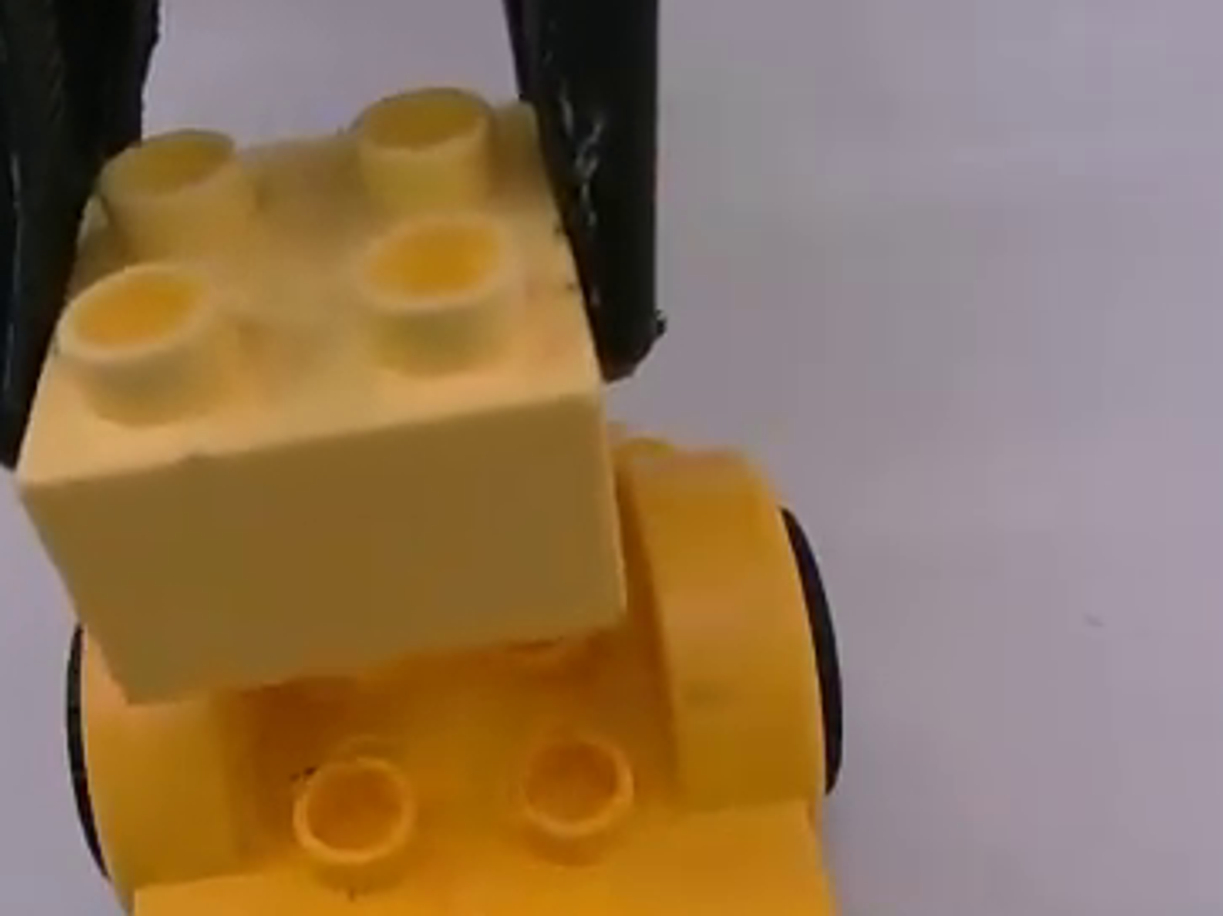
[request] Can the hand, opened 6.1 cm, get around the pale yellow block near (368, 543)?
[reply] Yes
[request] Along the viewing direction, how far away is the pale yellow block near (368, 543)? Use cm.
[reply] 7.8
